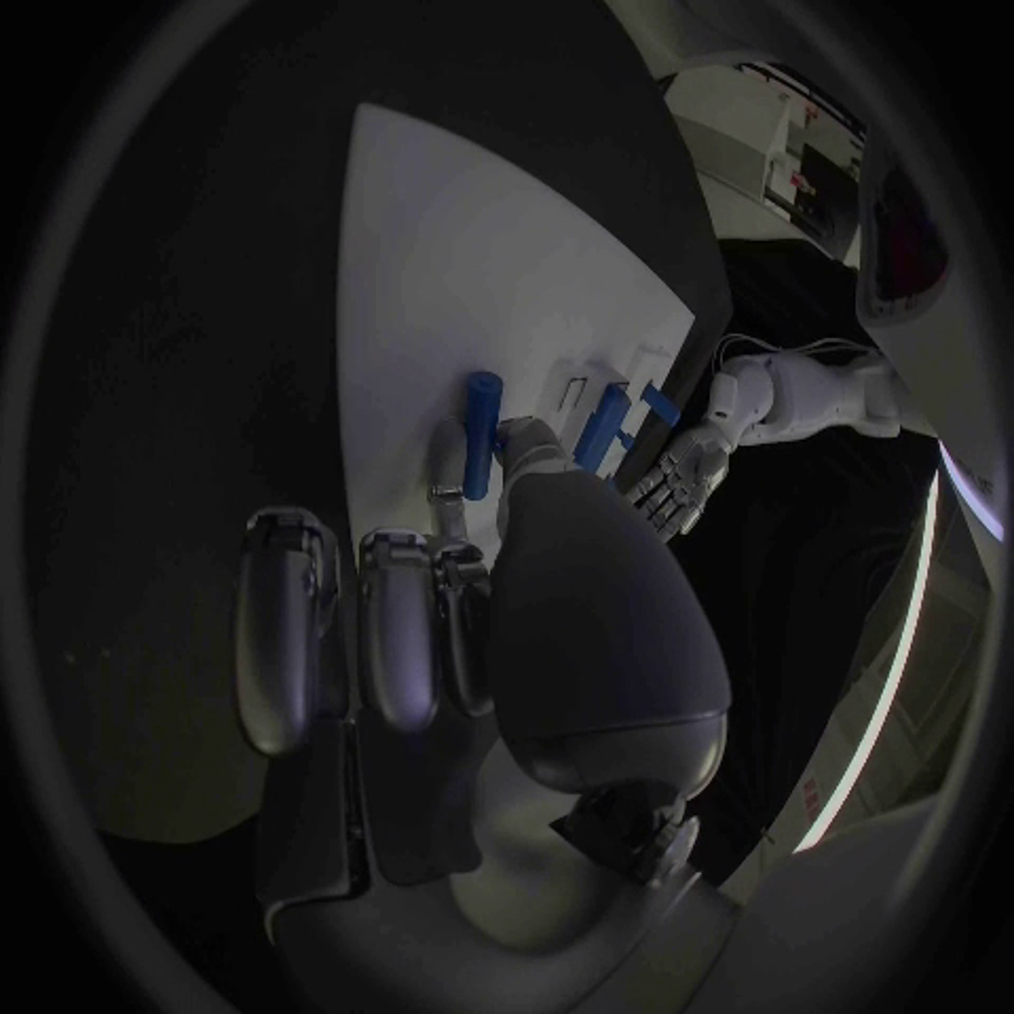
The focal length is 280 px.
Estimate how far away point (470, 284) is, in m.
0.09
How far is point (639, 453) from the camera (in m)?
0.48
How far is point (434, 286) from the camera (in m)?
0.08
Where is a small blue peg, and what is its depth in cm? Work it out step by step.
Pixel: (480, 429)
Opposite edges: (475, 500), (484, 373)
Apparent size = √((484 - 475)² + (500 - 373)²) = 127 px
True size ≈ 5.8 cm
Depth = focal length · true size / apparent size = 280 · 5.8 / 127 = 12.8 cm
